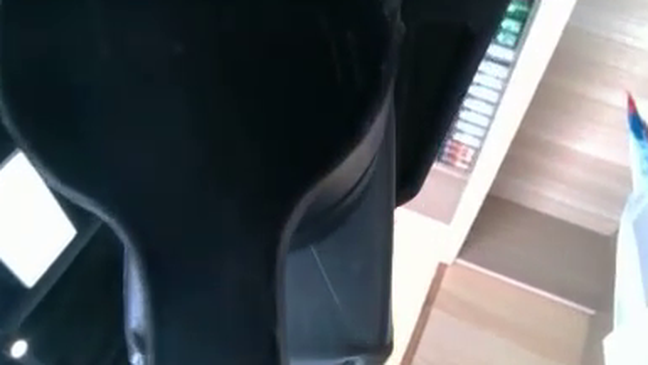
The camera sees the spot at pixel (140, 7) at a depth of 5.3 centimeters.
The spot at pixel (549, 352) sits 82.5 centimeters from the camera.
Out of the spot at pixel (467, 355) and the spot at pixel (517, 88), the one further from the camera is the spot at pixel (467, 355).
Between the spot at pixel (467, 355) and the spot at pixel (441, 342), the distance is 4.1 centimeters.
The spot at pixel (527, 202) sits 91.7 centimeters from the camera.
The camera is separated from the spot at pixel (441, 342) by 83.6 centimeters.
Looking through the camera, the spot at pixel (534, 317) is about 85.2 centimeters away.
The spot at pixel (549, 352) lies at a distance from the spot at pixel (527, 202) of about 24.0 centimeters.
